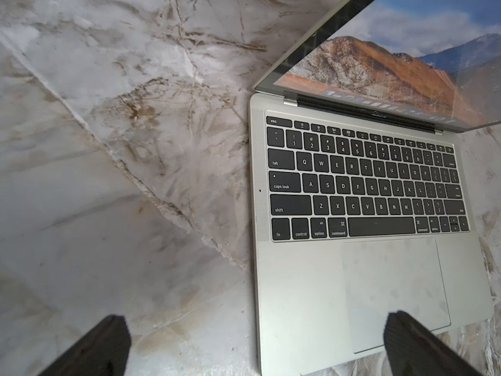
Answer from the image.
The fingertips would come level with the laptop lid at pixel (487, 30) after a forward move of 12 cm.
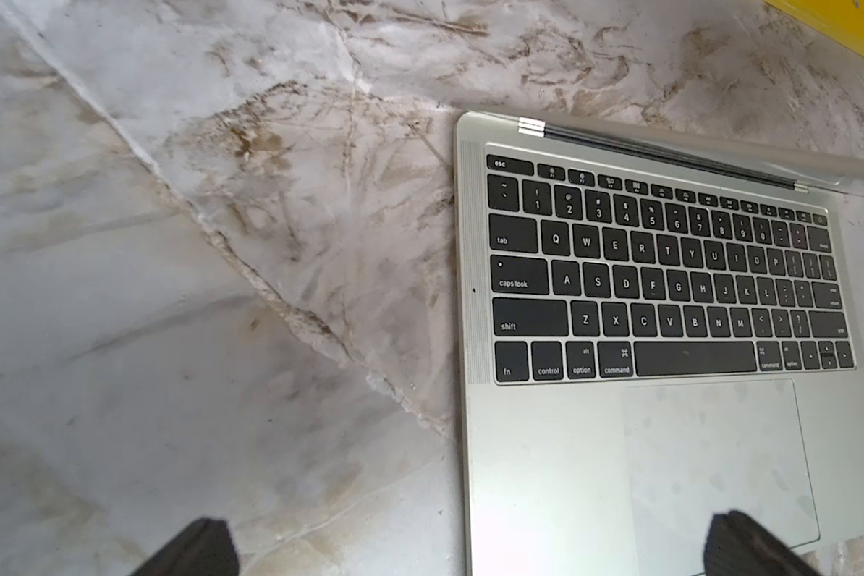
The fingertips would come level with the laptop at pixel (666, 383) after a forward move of 14 cm.
